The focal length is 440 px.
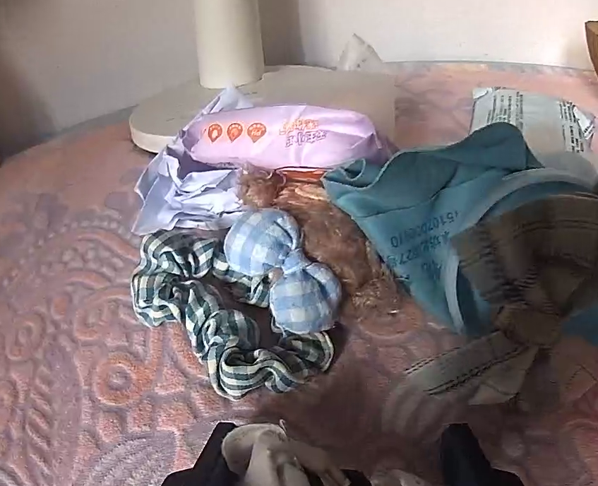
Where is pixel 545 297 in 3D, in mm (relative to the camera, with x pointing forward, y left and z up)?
(100, -64, -12)

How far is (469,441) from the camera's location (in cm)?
9.5

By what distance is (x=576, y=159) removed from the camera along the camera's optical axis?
0.149m

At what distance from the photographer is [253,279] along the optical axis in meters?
0.152

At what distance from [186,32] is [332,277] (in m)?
0.311

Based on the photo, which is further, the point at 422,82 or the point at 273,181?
the point at 422,82

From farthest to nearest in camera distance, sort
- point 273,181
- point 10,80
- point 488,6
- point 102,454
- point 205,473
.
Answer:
point 488,6, point 10,80, point 273,181, point 102,454, point 205,473

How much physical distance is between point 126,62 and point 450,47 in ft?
1.024

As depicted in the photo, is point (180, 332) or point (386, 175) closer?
point (386, 175)

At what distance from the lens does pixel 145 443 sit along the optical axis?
0.122 meters

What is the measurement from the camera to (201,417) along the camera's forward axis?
12.9 cm

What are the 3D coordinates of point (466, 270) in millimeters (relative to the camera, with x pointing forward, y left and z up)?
(108, -44, -6)

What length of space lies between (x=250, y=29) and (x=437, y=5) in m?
0.199

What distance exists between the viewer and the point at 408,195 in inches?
5.20

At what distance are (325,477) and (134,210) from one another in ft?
0.566

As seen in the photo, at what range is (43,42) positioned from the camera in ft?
1.016

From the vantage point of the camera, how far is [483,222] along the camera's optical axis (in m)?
0.105

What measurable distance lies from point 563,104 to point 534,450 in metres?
0.210

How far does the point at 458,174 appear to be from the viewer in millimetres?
130

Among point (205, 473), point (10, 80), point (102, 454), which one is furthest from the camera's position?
point (10, 80)

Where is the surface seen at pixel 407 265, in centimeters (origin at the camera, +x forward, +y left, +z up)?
(13.9, -3.5, -0.7)

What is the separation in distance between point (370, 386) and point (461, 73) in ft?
1.030

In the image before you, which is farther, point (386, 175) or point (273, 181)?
point (273, 181)
